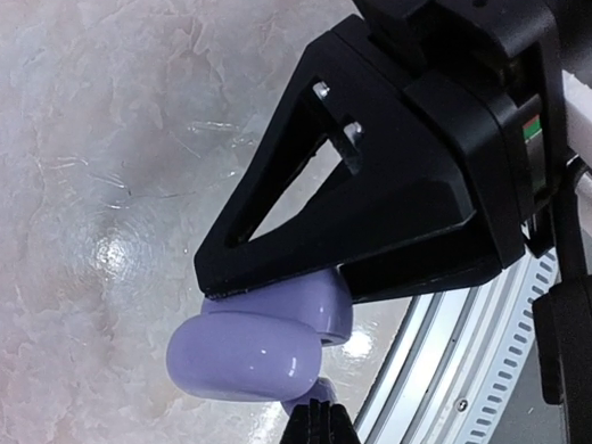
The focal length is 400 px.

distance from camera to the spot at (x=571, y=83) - 0.07m
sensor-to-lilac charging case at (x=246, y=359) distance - 0.09m
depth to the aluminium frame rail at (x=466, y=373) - 0.28m
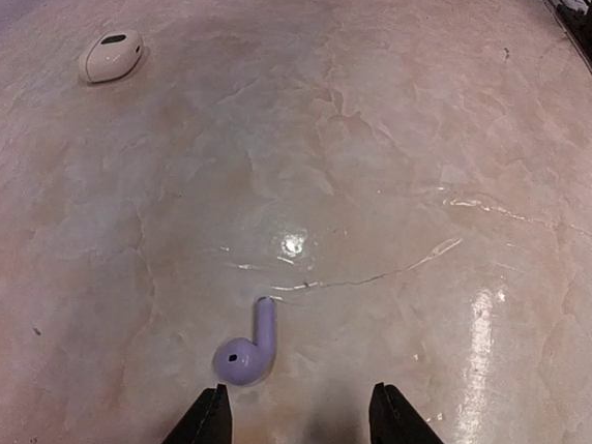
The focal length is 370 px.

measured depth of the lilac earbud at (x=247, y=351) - 0.11m
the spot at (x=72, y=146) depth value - 0.19m
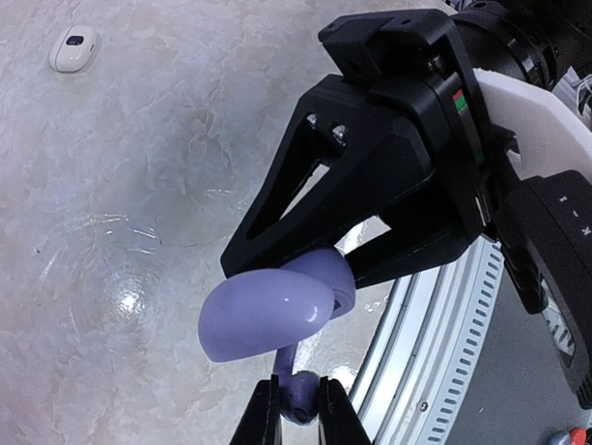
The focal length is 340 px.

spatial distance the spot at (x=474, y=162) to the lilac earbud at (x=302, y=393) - 0.09m
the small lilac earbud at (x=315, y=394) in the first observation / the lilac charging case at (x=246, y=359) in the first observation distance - 0.02m
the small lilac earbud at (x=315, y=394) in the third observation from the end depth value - 0.09m
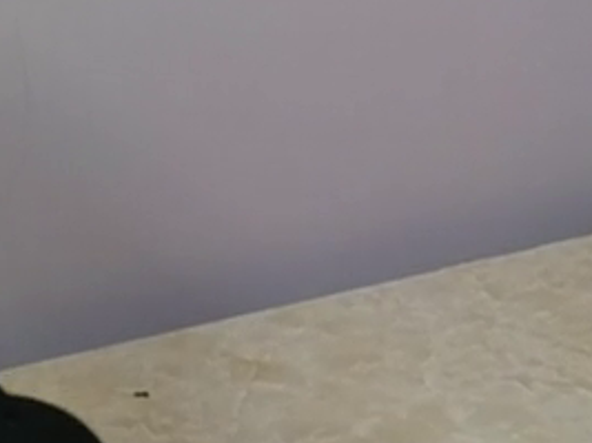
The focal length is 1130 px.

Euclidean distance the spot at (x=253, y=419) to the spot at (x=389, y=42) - 0.33m
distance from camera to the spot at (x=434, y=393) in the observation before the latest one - 0.29m
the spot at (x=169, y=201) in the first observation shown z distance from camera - 0.24m
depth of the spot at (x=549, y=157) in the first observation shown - 0.08m
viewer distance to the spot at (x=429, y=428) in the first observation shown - 0.27m
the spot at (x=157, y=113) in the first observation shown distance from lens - 0.24m
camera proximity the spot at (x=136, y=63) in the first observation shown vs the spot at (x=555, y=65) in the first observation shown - The spot at (x=555, y=65) in the first observation shown
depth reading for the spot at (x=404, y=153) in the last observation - 0.91m
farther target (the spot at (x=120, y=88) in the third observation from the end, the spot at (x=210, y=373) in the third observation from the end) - The spot at (x=120, y=88) in the third observation from the end
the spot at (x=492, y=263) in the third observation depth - 0.34m
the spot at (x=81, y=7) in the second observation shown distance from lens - 0.34m
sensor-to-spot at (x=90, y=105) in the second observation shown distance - 0.21m
